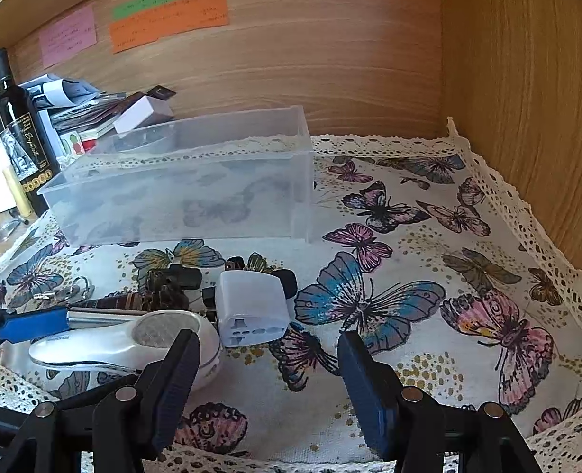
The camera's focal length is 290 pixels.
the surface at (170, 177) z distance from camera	201 millimetres
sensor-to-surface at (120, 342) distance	122 millimetres
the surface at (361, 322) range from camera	166 millimetres
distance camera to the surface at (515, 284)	174 millimetres
